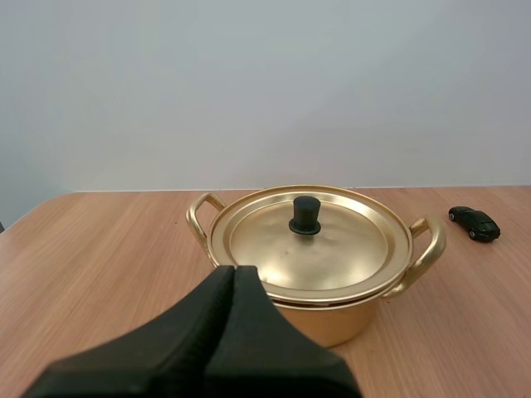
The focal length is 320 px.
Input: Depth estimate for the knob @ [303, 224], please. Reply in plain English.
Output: I'd say 10.4 inches.
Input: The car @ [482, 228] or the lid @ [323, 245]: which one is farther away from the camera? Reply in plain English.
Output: The car is further away.
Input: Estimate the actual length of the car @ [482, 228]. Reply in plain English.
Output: About 2.4 inches, I think.
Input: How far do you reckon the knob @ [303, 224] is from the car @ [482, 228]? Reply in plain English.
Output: About 9.6 inches apart.
